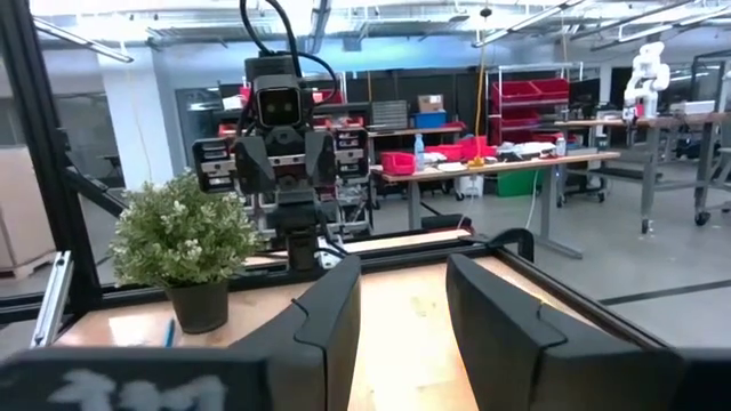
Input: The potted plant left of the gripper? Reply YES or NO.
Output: YES
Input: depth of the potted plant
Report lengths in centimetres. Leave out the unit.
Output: 45.4
